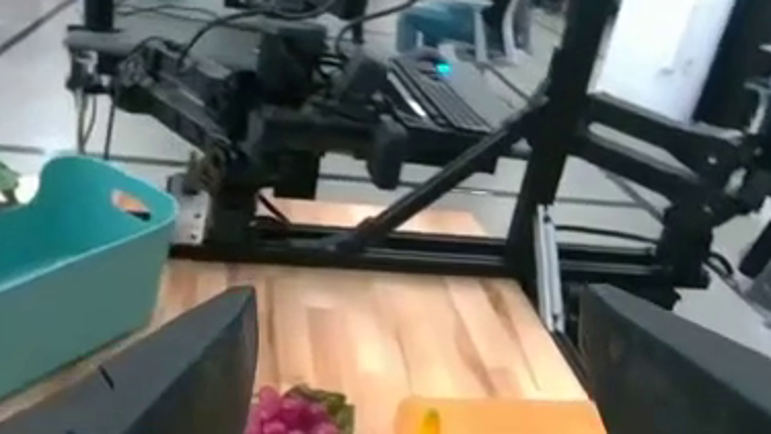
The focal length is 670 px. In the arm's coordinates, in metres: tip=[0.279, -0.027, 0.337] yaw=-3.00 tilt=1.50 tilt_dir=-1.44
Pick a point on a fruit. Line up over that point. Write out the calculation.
Fruit: pixel (301, 422)
Going straight down, the gripper lands: below the image
Offset right in the image ≈ -0.012 m
Offset up in the image ≈ 0.310 m
Image right, in the arm's axes = (cos(yaw), sin(yaw)) = (cos(-3.00), sin(-3.00)) = (-0.990, -0.141)
Image up, in the arm's axes = (-sin(yaw), cos(yaw)) = (0.141, -0.990)
Move = offset right * image right + offset up * image up = -0.012 * (-0.990, -0.141) + 0.310 * (0.141, -0.990) = (0.056, -0.305) m
New position = tip + move = (0.279, -0.027) + (0.056, -0.305) = (0.335, -0.332) m
Length of the move = sqrt(0.056^2 + (-0.305)^2) = 0.310 m
Already lined up (within 0.02 m)? 0.310 >= 0.02, so no
